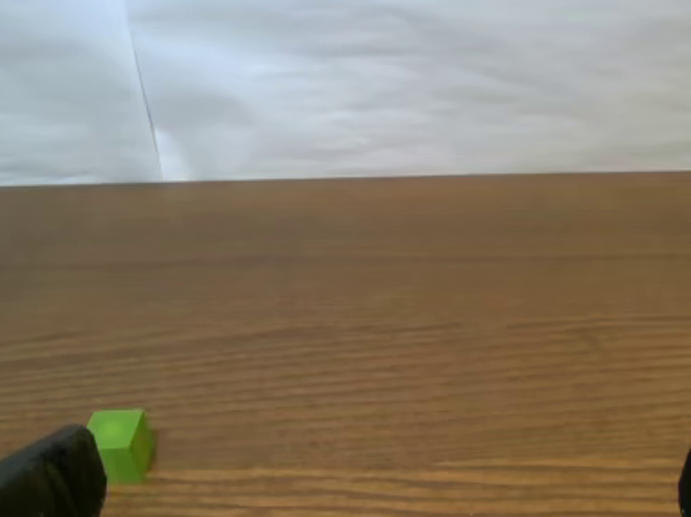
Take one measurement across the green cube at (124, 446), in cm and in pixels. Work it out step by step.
Real size ≈ 3.9 cm
Edges: (114, 410), (135, 483)
Size in the image = sqrt((135 - 114)^2 + (483 - 410)^2) = 76 px
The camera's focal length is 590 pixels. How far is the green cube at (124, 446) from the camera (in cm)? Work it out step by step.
Distance from the camera = focal length * real size / size in the image = 590 * 3.9 / 76 = 30.3 cm
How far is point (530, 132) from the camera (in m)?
0.62
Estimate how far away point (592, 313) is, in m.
0.42
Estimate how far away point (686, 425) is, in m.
0.33
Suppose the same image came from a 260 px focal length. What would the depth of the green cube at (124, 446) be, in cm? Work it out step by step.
Distance from the camera = focal length * real size / size in the image = 260 * 3.9 / 76 = 13.3 cm
